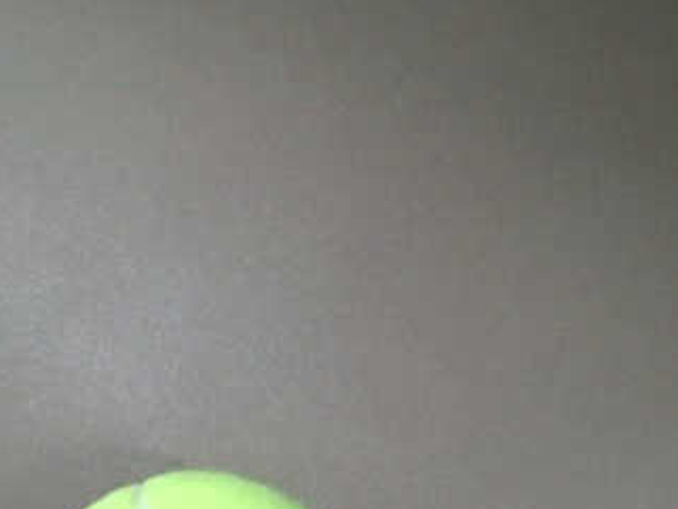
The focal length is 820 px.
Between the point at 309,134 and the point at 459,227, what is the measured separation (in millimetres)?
43

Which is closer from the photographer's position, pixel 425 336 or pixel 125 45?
pixel 425 336

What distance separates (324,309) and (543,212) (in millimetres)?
57

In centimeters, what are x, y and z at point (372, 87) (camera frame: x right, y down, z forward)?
(0.8, -4.2, 21.1)

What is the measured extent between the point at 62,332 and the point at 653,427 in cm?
13.6

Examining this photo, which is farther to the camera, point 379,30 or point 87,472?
point 379,30

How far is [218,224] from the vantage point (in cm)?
19.9

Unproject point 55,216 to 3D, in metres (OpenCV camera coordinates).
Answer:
(-0.071, -0.010, 0.199)

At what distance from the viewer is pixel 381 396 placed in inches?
7.38

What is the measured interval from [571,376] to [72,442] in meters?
0.114

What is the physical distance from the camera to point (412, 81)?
0.212 metres

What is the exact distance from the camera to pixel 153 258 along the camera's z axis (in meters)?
0.196

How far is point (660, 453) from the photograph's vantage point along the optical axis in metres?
0.185

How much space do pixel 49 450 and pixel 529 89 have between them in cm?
14.5

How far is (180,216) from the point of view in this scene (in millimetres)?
200

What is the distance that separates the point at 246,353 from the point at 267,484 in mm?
30

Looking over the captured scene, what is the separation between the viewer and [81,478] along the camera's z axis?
17.9 cm

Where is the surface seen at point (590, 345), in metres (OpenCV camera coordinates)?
(0.056, 0.021, 0.192)

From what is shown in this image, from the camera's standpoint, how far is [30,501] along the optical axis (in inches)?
6.97

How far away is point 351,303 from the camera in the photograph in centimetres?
19.4

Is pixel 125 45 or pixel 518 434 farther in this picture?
pixel 125 45
